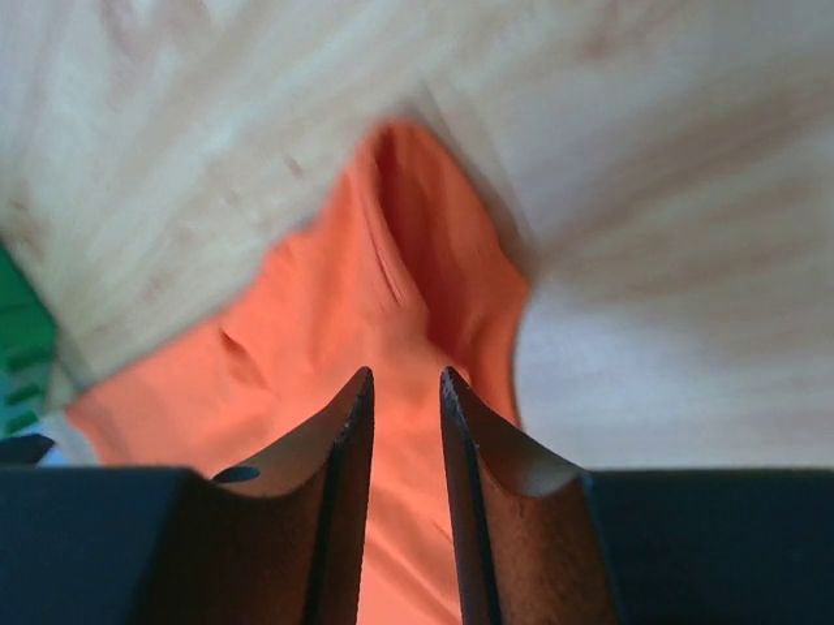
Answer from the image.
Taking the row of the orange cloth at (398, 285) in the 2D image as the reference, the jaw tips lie below it.
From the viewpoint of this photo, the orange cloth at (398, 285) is 7.0 inches away.
